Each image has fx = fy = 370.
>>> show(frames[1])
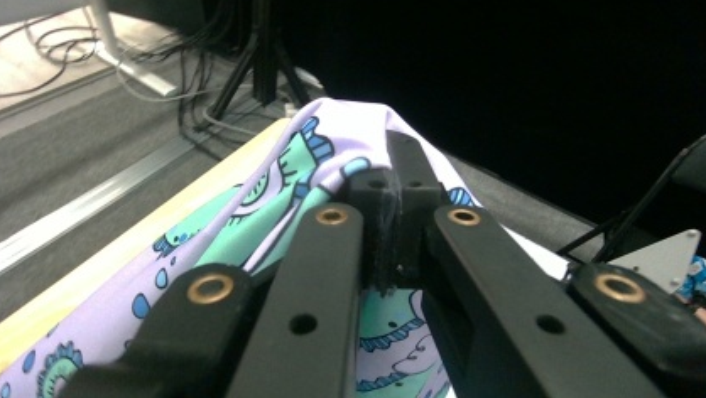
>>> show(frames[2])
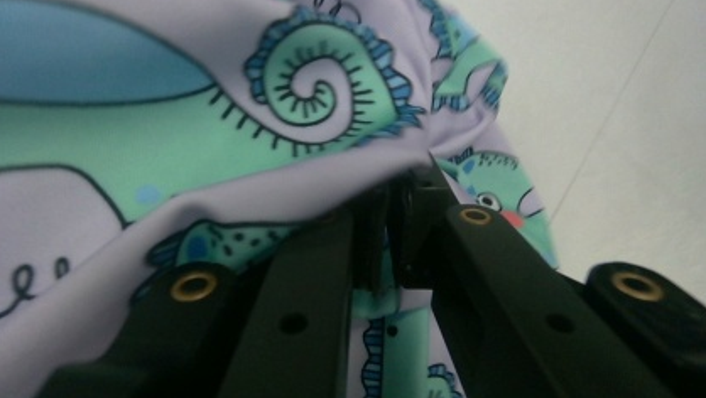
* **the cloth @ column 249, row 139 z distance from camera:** 9.0 centimetres.
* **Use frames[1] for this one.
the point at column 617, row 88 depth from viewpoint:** 114.1 centimetres.
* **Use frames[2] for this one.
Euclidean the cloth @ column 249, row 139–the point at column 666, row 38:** 25.5 centimetres.
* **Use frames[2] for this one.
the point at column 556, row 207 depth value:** 16.4 centimetres.
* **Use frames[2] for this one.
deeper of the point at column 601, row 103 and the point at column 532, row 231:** The point at column 601, row 103.
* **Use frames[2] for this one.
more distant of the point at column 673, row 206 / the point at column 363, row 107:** The point at column 673, row 206.
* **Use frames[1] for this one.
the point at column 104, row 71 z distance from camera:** 168.7 centimetres.
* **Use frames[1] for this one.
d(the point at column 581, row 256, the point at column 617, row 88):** 56.2 centimetres.
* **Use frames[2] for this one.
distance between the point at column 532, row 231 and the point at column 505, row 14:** 12.3 centimetres.
